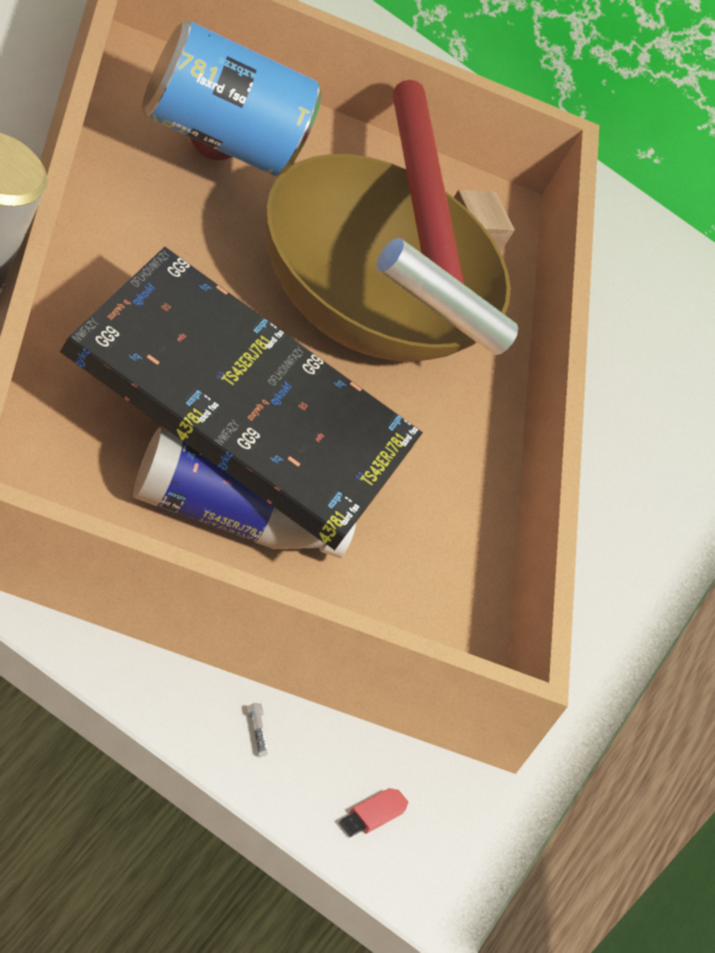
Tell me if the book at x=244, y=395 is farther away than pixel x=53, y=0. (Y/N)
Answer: N
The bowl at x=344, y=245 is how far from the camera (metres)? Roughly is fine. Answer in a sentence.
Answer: It's roughly 2.0 m from the lens.
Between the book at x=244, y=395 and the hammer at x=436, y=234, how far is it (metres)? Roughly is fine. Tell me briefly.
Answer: Estimated: 0.2 m.
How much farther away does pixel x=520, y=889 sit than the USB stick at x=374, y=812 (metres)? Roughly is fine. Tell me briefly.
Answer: Roughly 1.3 m farther from the camera.
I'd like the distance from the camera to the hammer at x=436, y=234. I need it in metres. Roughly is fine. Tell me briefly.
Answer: Close to 1.9 m.
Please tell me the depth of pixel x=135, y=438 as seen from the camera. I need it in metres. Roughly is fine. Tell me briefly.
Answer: 1.8 m from the camera.
